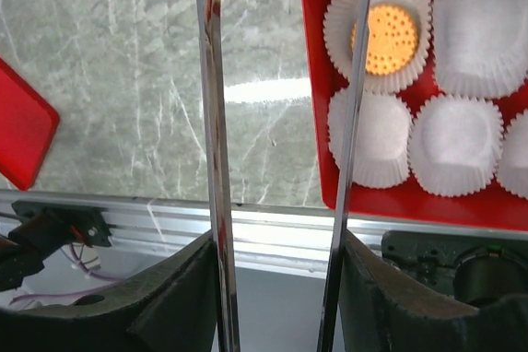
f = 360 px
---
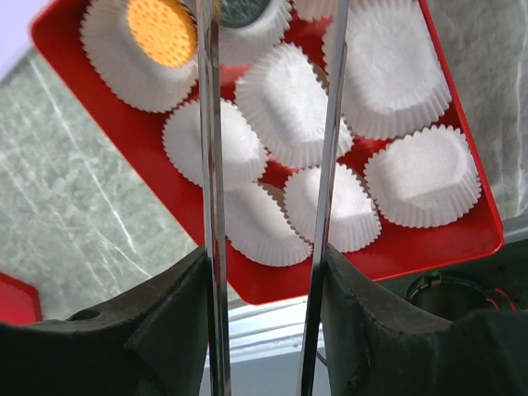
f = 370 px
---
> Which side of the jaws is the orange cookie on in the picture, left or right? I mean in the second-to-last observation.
right
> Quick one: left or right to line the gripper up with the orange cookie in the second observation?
left
